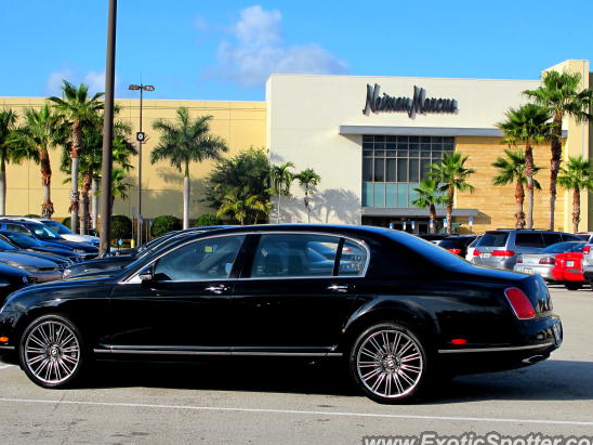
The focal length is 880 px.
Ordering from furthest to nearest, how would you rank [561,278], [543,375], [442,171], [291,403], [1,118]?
[442,171], [1,118], [561,278], [543,375], [291,403]

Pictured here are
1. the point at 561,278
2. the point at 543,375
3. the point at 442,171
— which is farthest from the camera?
the point at 442,171

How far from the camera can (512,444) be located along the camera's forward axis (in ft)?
21.8

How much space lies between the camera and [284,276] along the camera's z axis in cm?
833

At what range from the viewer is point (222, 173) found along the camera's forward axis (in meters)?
71.7

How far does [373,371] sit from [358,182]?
64.4 metres

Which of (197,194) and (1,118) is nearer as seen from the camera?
(1,118)

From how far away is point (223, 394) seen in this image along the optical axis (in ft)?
28.3

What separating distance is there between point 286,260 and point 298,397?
1.32m

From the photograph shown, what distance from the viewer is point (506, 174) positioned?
201ft

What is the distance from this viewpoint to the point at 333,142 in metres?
72.0

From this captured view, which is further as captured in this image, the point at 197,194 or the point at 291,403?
the point at 197,194

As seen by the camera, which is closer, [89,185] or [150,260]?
[150,260]

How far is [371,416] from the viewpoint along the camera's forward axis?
7615 millimetres

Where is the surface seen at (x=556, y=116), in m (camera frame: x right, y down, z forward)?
(15.31, -6.24, 52.17)

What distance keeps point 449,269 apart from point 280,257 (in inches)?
62.4

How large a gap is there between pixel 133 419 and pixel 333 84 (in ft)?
216

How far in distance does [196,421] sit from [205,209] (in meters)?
67.2

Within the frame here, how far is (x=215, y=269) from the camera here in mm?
8530

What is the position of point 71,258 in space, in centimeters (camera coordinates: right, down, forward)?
(-559, 89, 2187)

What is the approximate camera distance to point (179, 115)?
70.7 m

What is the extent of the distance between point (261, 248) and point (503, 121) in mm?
66312

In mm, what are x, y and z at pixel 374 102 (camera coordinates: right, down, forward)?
(6413, -9824, 72176)
